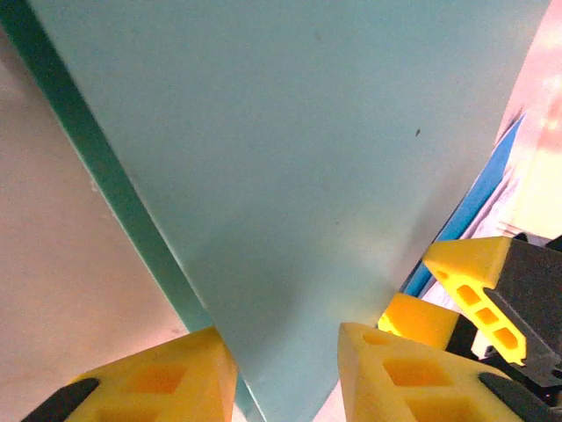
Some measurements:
How far does the camera sit from the spot at pixel column 279, row 385, in mm? Just the number. 140
Not the pixel distance, the real one: how far is the spot at pixel column 461, row 327 from the spot at pixel column 128, row 279, in mm? Just the number. 227
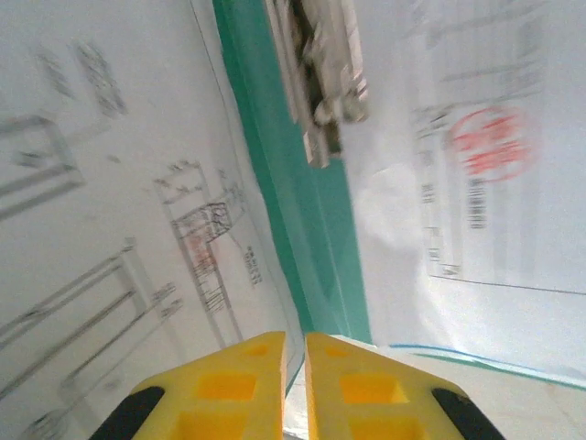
How far does the camera sit from the spot at pixel column 291, row 33, in mm? Just the number. 133
Not the pixel distance, the real one: how far is the spot at pixel column 482, row 43 from the spot at pixel column 319, row 160, in mm? Just the number. 71
